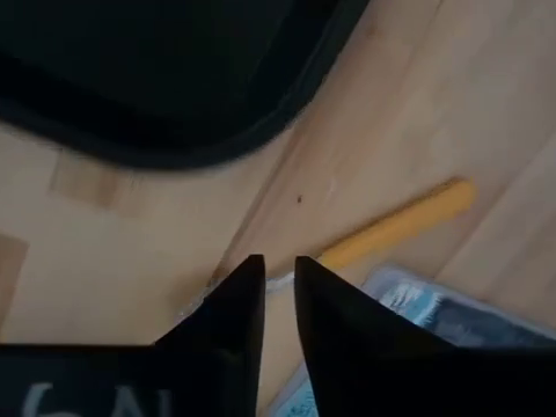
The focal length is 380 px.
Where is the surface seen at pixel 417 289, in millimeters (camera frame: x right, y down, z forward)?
(86, 50, 238)

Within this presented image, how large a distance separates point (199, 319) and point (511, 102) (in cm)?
20.8

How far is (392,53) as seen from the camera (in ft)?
0.578

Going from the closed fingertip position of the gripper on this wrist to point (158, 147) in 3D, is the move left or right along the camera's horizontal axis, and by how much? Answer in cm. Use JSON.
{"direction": "left", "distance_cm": 5.0}

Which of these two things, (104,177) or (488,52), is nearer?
(104,177)

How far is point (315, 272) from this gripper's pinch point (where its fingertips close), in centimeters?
1.9

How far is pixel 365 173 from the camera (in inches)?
7.93

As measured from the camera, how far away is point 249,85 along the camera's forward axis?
0.529 feet

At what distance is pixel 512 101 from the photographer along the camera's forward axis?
0.672 feet

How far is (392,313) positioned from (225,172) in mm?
123

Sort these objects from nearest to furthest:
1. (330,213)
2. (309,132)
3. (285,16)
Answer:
(285,16), (309,132), (330,213)

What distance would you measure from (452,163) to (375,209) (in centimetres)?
4.8

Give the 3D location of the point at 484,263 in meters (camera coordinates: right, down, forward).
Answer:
(0.137, 0.037, 0.258)

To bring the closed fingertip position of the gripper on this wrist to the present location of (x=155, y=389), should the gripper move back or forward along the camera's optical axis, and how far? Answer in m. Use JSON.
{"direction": "back", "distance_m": 0.077}

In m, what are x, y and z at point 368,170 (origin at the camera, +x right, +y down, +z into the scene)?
(0.047, -0.020, 0.201)

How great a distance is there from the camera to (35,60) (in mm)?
138

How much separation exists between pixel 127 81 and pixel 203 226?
77 millimetres

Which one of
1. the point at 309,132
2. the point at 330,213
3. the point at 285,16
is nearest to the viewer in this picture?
the point at 285,16

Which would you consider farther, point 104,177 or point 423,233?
point 423,233

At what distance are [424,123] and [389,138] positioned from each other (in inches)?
0.77

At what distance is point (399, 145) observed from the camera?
19.9 centimetres

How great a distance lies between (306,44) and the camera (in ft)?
0.490

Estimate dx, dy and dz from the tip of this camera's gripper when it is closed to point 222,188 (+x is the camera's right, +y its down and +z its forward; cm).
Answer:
(-2.9, -3.0, 7.4)

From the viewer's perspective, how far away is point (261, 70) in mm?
160

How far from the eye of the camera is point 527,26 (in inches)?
7.38

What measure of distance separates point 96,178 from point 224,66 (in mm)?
76
